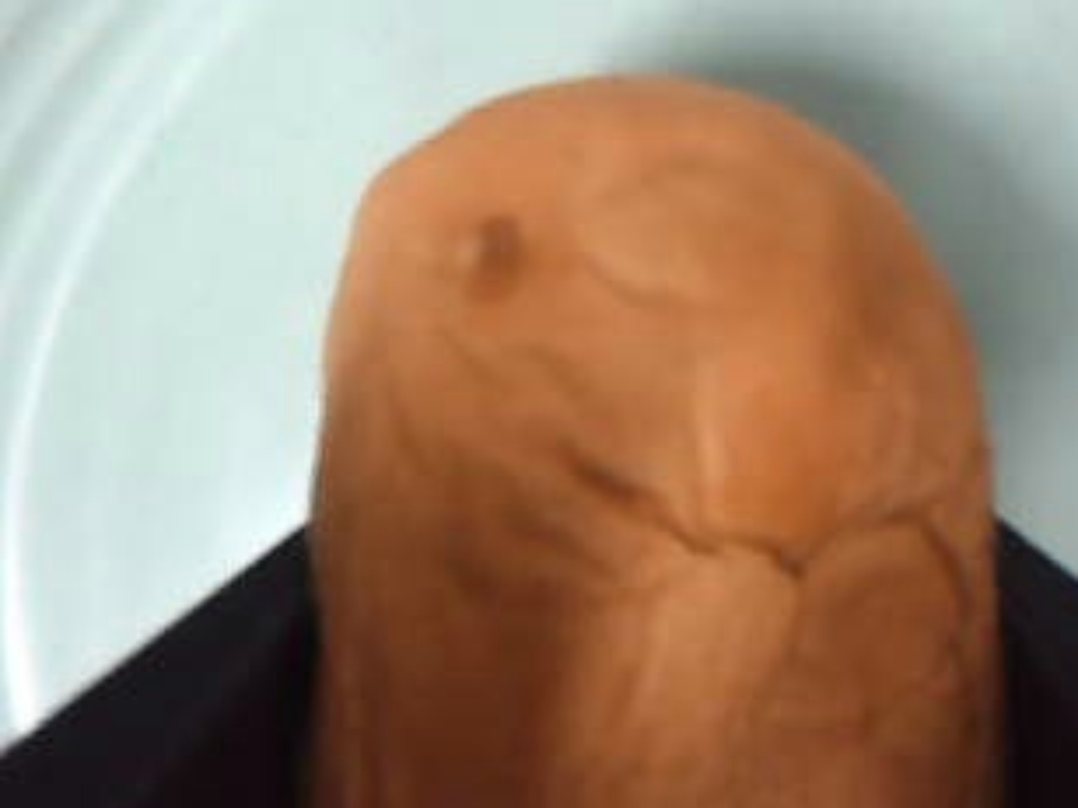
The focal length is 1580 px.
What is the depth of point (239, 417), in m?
0.153
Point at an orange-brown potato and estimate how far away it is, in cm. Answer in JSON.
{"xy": [656, 746], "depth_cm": 9.1}
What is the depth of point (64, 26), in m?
0.154
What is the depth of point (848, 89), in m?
0.150
